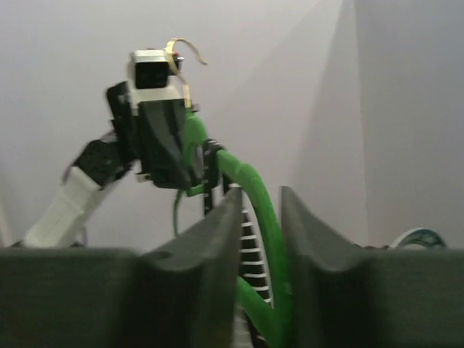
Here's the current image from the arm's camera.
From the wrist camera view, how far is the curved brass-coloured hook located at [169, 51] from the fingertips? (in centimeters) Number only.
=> 29.8
